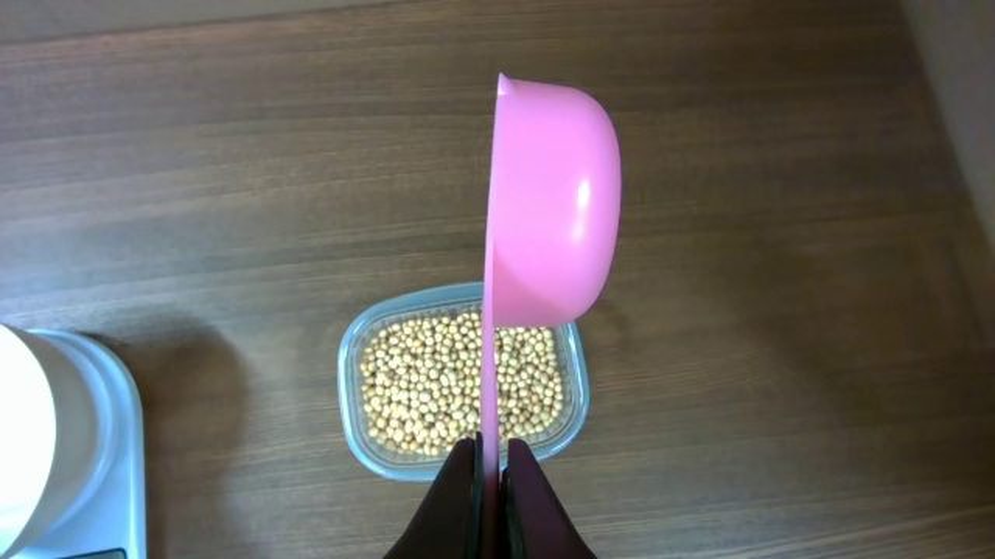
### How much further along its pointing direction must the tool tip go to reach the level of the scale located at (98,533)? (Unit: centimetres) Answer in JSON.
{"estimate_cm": 16.6}

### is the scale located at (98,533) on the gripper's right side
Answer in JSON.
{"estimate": false}

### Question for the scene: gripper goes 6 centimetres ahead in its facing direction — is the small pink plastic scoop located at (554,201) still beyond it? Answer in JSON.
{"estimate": false}

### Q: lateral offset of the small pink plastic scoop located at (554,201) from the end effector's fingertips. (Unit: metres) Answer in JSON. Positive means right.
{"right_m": 0.014}

